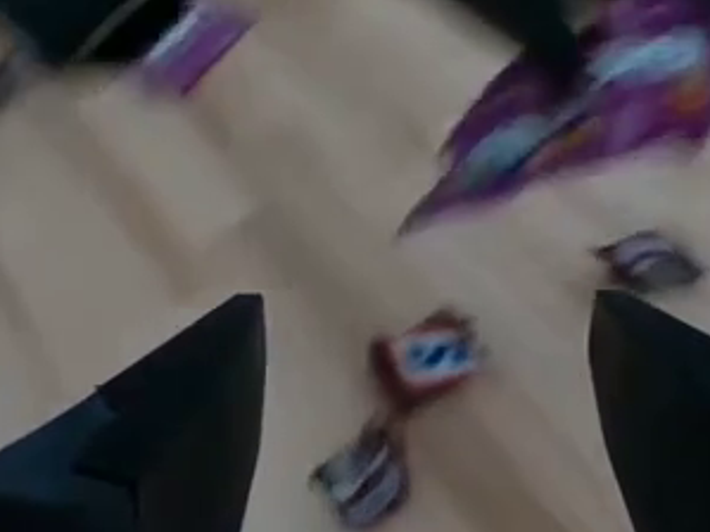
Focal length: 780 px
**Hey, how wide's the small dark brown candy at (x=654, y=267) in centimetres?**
2.6

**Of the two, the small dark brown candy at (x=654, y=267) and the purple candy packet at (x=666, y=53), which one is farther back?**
small dark brown candy

